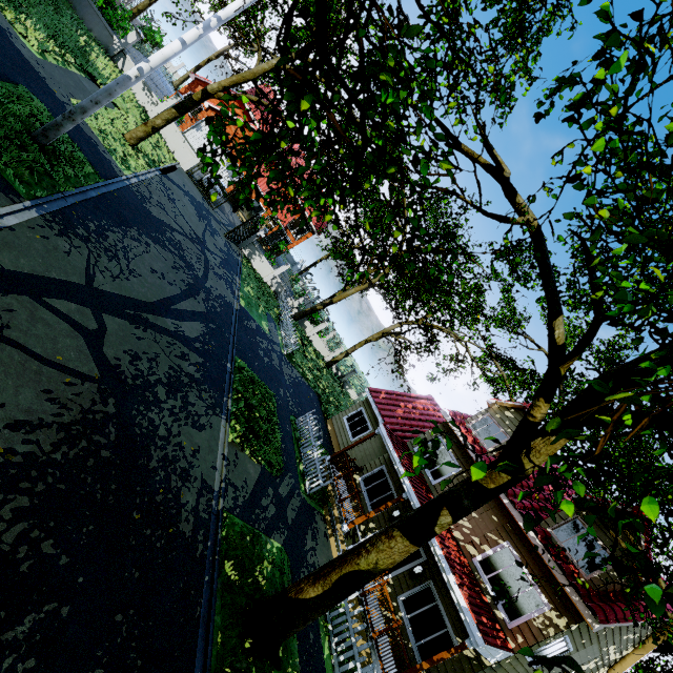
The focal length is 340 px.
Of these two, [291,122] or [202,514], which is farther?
[202,514]

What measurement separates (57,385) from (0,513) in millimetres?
2189

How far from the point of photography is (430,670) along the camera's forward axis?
33.4ft

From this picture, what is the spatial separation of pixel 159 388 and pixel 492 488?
7836 millimetres

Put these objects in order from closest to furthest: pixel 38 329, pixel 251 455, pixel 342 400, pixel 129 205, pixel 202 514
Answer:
1. pixel 38 329
2. pixel 202 514
3. pixel 251 455
4. pixel 129 205
5. pixel 342 400

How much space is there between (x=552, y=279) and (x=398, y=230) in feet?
16.3

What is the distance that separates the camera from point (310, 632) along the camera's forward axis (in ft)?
27.4

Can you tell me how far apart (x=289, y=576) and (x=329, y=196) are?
30.4ft

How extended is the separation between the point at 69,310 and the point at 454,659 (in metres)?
14.0

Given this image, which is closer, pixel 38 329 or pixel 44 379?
pixel 44 379

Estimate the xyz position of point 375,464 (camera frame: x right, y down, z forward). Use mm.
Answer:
(1913, 6200, 16328)

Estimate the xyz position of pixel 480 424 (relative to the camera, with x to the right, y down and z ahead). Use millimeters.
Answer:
(6552, 4008, 15359)

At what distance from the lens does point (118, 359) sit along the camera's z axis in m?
7.40

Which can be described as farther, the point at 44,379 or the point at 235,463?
the point at 235,463

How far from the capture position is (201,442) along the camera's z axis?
859 centimetres

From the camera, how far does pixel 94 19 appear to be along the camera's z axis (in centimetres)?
1870

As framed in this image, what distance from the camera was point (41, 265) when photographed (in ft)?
22.4

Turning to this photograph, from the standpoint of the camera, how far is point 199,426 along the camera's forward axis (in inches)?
349

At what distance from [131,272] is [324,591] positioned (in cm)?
953

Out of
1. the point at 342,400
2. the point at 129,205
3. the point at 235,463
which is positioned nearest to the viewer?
the point at 235,463

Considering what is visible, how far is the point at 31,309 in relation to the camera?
238 inches

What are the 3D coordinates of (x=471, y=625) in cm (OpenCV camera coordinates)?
(360, 770, 898)

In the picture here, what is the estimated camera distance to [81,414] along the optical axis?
584 centimetres
